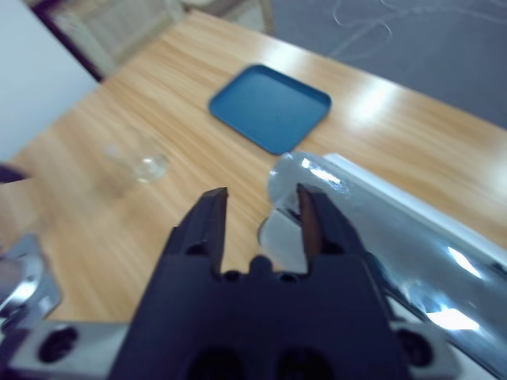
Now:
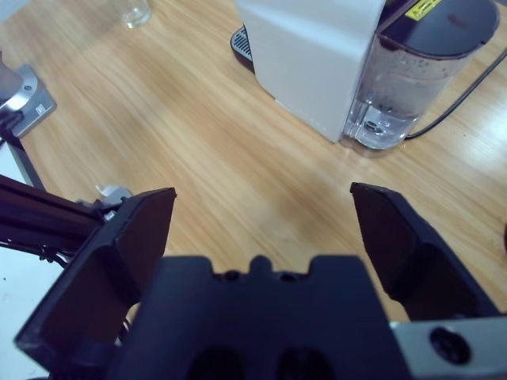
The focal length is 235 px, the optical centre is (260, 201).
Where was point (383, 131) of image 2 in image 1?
out of view
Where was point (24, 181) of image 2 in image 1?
out of view
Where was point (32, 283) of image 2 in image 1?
out of view
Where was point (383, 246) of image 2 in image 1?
on the gripper
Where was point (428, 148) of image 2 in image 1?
out of view
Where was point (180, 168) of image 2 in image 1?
out of view
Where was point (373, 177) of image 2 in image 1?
out of view
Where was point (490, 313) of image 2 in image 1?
on the gripper
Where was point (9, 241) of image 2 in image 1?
out of view
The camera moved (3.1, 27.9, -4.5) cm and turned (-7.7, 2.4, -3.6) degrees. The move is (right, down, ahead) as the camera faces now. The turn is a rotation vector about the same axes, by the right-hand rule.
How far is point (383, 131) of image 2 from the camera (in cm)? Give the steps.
Match in image 1: out of view, so can't triangulate
Depth by eye ≈ 27.5 cm
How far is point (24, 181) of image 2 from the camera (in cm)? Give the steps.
Match in image 1: out of view, so can't triangulate
Depth by eye ≈ 41.0 cm
